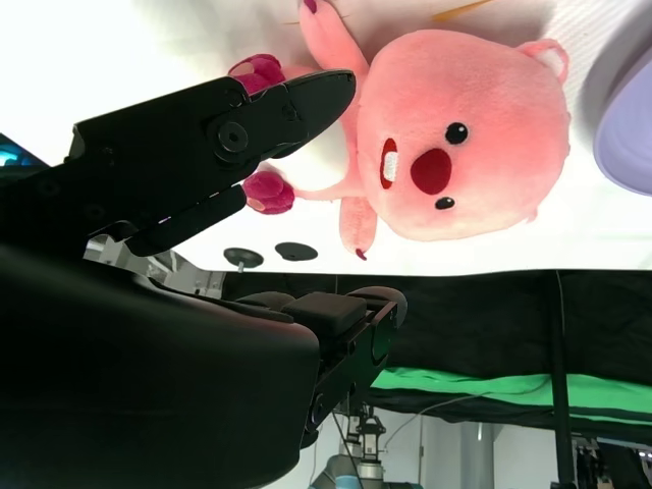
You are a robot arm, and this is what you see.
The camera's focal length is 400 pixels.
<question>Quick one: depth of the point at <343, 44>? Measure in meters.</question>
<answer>0.224 meters</answer>
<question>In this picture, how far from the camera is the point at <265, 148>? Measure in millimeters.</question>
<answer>95 millimeters</answer>
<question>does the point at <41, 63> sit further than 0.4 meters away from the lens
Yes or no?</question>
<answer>No</answer>
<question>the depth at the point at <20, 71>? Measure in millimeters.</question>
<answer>279 millimeters</answer>
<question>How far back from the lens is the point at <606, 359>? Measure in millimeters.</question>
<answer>727 millimeters</answer>
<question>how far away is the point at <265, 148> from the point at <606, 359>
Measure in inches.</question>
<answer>33.5 inches</answer>
